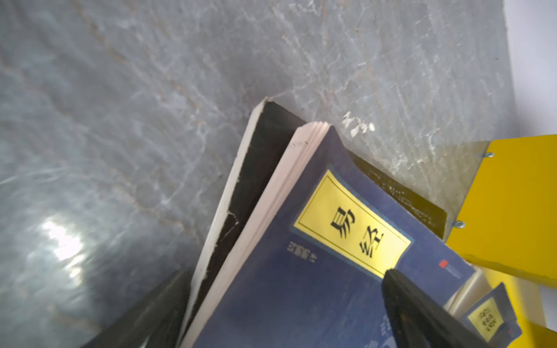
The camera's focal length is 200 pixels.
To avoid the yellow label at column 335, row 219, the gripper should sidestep left.
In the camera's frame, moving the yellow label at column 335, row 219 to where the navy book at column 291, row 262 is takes 0.9 inches to the left, 0.7 inches down and 0.4 inches back.
